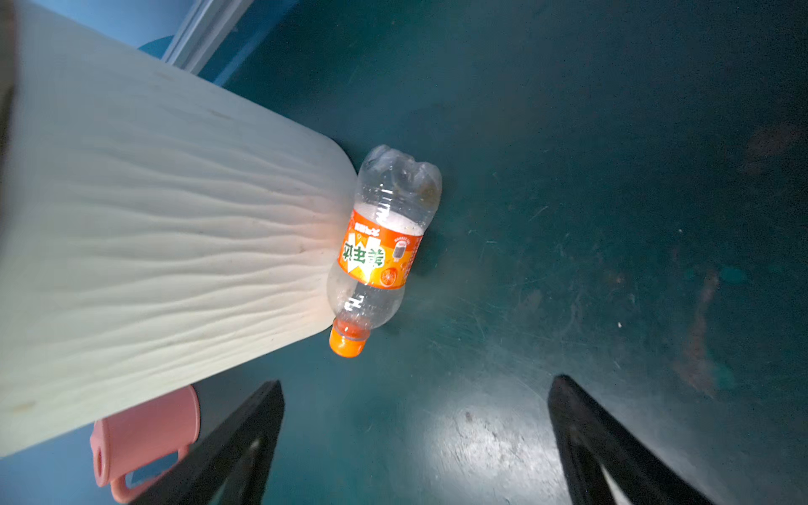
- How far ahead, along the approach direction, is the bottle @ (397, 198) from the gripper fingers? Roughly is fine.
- 0.12 metres
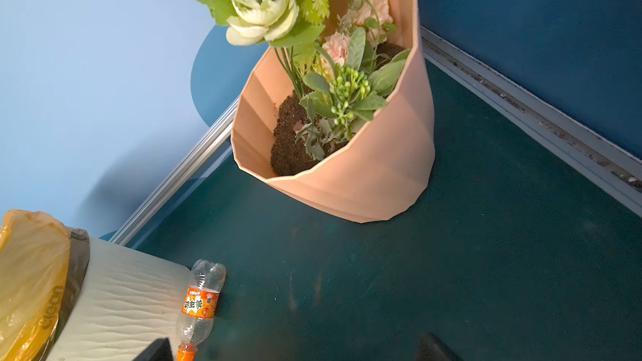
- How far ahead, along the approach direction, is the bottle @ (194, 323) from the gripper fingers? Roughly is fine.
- 0.24 metres
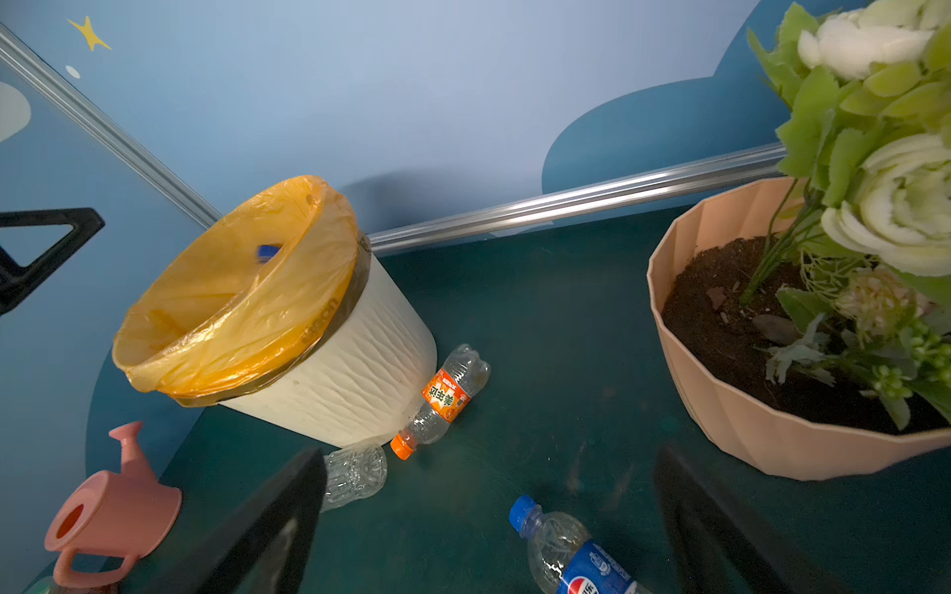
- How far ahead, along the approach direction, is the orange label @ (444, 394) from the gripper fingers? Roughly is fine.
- 0.26 metres
